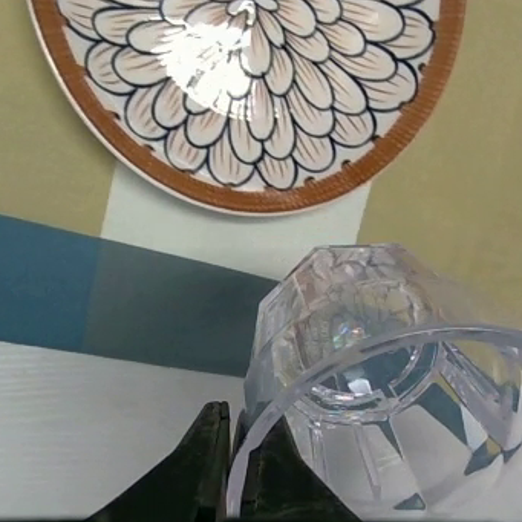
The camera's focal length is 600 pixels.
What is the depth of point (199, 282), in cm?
32.8
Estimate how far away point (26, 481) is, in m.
0.335
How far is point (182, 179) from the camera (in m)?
0.288
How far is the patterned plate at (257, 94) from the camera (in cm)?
29.1
